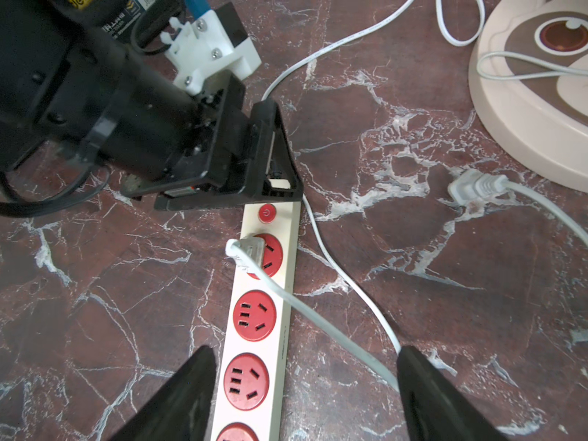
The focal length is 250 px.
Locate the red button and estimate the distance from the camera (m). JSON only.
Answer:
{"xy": [267, 212], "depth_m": 0.227}

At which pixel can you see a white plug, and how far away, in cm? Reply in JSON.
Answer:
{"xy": [247, 250], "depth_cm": 20.0}

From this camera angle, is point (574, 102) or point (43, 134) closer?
point (43, 134)

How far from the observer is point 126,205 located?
0.983 ft

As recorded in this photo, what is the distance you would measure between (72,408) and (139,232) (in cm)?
16.9

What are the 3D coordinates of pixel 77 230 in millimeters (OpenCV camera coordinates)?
(-256, 11, 308)

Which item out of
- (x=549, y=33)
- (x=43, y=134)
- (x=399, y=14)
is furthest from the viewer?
(x=399, y=14)

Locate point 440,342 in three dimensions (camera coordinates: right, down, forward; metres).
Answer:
(0.119, 0.092, 0.194)

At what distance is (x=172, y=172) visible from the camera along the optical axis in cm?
15.3

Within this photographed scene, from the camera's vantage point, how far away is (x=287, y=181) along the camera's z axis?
212mm

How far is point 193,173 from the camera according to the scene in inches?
5.55

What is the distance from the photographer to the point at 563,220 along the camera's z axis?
185 mm

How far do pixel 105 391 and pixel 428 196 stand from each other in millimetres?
356

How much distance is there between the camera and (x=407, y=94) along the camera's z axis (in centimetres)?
24.9

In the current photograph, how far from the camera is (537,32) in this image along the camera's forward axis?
0.203 m

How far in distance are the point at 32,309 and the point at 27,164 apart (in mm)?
188

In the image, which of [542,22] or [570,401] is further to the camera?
[542,22]

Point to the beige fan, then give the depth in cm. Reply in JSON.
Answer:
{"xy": [569, 114], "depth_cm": 18.4}

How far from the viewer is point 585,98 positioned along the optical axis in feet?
0.596

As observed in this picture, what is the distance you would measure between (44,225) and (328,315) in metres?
0.362
